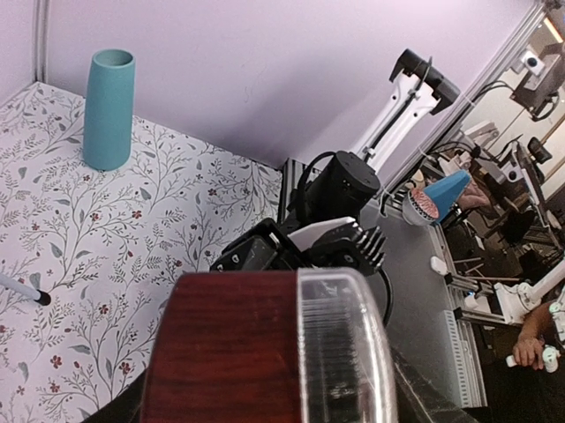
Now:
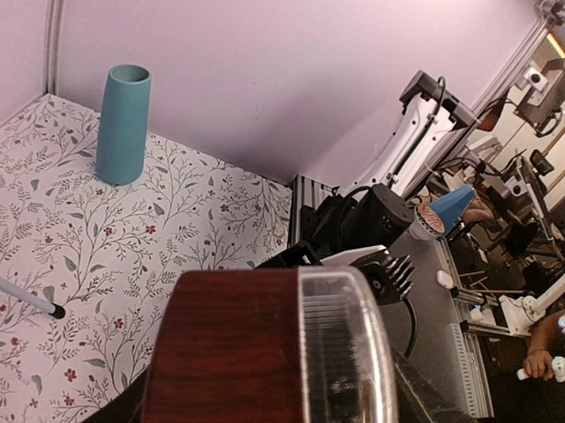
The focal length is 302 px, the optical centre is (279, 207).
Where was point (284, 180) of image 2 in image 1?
[275, 163]
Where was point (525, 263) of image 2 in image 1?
[522, 250]
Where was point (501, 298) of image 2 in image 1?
[497, 285]
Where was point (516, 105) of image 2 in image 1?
[512, 89]
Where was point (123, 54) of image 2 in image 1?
[110, 39]
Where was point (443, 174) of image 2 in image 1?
[439, 159]
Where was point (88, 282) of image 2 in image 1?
[74, 268]
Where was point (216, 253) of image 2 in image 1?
[203, 237]
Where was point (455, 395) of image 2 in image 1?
[447, 383]
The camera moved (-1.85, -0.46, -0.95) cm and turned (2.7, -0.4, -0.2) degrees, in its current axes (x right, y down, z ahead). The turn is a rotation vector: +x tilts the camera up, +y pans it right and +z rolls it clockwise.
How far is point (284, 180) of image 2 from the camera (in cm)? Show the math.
In image 1: (275, 163)
Lens distortion: small
Without the rotation = (275, 163) rotated by (-2.7, 0.4, 0.2) degrees = (277, 177)
Disparity in x = 277 - 284 = -7 px, too small to triangulate
Depth by eye ≈ 80.8 cm
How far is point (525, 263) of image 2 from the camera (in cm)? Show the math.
In image 1: (522, 250)
Lens distortion: too large to triangulate
Depth by eye ≈ 237.2 cm
